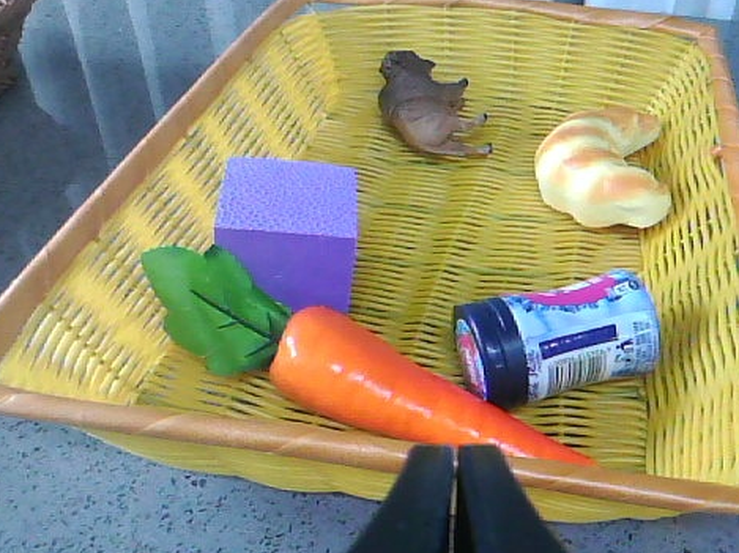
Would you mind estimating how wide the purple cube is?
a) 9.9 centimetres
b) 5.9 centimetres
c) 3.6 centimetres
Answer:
b
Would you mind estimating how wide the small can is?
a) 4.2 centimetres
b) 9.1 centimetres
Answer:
a
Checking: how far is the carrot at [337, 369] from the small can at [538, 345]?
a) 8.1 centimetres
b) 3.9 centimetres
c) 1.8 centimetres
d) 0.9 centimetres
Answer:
a
